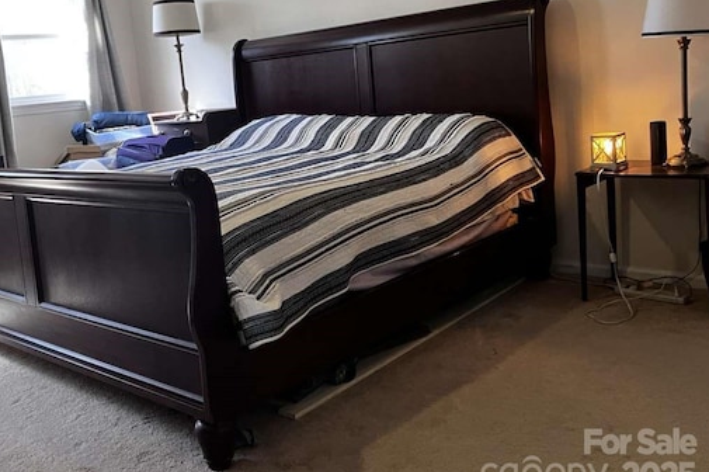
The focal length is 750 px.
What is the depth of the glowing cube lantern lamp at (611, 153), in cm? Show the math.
Opposite edges: (608, 132), (608, 170)
Physical size ≈ 15.9 cm
Size in the image = 170 - 132 = 38 px
Depth = focal length × physical size / size in the image = 750 × 15.9 / 38 = 313.8 cm
